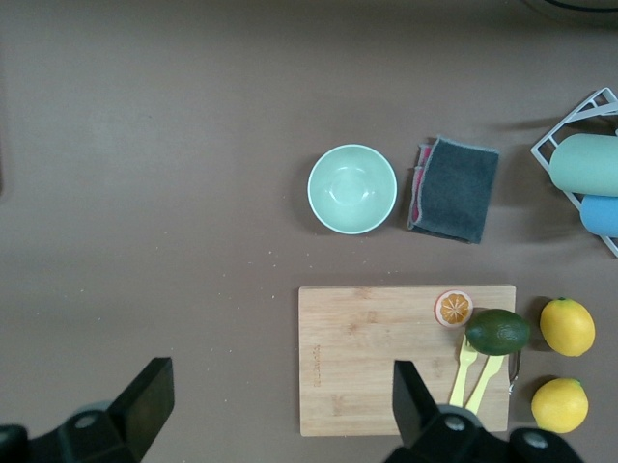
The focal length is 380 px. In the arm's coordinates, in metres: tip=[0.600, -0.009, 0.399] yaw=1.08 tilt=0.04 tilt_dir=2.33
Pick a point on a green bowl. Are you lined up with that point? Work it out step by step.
Green bowl: at (352, 182)
Spot straight below the gripper: (298, 250)
Gap right in the image ~ 0.080 m
Gap up in the image ~ 0.101 m
Image right, in the arm's axes = (cos(yaw), sin(yaw)) = (cos(1.08), sin(1.08)) = (0.471, 0.882)
Image up, in the arm's axes = (-sin(yaw), cos(yaw)) = (-0.882, 0.471)
Move = gap right * image right + gap up * image up = 0.080 * (0.471, 0.882) + 0.101 * (-0.882, 0.471) = (-0.051, 0.118) m
New position = tip + move = (0.600, -0.009) + (-0.051, 0.118) = (0.549, 0.109) m
Distance to move = sqrt((-0.051)**2 + 0.118**2) = 0.129 m
Lined up (within 0.02 m)? 0.129 >= 0.02, so no
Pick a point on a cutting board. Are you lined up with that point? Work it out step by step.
Cutting board: at (354, 328)
Spot straight below the gripper: (298, 250)
Gap right in the image ~ 0.082 m
Gap up in the image ~ -0.118 m
Image right, in the arm's axes = (cos(yaw), sin(yaw)) = (cos(1.08), sin(1.08)) = (0.471, 0.882)
Image up, in the arm's axes = (-sin(yaw), cos(yaw)) = (-0.882, 0.471)
Move = gap right * image right + gap up * image up = 0.082 * (0.471, 0.882) + (-0.118) * (-0.882, 0.471) = (0.143, 0.017) m
New position = tip + move = (0.600, -0.009) + (0.143, 0.017) = (0.743, 0.008) m
Distance to move = sqrt(0.143**2 + 0.017**2) = 0.144 m
Lined up (within 0.02 m)? 0.144 >= 0.02, so no
